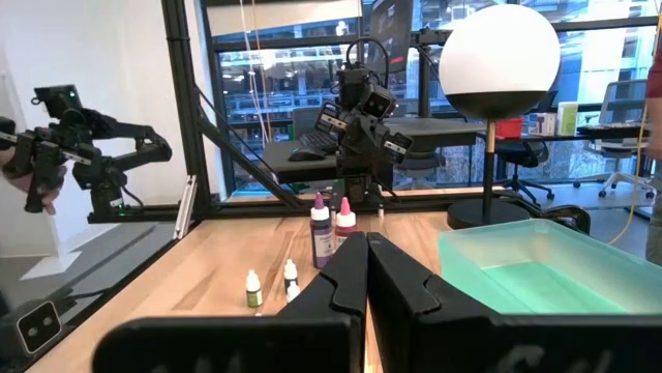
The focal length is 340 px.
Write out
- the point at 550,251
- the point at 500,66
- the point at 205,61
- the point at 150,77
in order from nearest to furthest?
the point at 550,251 < the point at 500,66 < the point at 150,77 < the point at 205,61

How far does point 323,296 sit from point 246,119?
3.863 metres

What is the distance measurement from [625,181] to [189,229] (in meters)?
4.406

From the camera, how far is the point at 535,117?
7.932ft

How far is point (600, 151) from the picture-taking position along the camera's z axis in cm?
352.6

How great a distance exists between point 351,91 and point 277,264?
0.339 m

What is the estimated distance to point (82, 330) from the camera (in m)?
0.400

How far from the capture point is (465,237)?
0.489 m

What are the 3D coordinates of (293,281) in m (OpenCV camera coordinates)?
(-0.055, 0.128, 0.458)

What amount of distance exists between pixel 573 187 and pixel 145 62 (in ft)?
14.315

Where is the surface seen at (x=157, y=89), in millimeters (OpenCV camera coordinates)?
(-1500, -836, 2838)

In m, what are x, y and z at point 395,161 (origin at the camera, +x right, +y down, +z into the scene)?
(0.114, -0.049, 0.616)

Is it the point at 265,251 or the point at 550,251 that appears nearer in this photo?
the point at 550,251

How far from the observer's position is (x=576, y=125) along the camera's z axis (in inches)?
97.46

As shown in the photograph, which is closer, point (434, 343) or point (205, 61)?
point (434, 343)

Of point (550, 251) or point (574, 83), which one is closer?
point (550, 251)

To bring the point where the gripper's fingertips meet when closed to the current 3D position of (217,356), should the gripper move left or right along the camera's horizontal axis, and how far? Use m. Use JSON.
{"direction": "left", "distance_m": 0.023}

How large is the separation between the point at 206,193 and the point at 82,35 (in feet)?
8.093

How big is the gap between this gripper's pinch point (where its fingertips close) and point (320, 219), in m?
0.402

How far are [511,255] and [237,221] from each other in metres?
0.546

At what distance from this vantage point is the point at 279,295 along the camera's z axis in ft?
1.480

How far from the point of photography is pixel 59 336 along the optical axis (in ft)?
1.276

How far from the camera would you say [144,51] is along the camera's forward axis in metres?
2.757

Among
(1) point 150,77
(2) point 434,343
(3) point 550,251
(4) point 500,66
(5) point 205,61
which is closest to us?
(2) point 434,343

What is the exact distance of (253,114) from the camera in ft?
12.164

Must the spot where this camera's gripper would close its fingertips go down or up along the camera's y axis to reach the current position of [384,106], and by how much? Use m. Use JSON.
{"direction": "up", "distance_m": 0.168}

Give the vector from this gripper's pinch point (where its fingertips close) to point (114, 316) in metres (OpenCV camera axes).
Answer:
(-0.286, 0.143, 0.308)
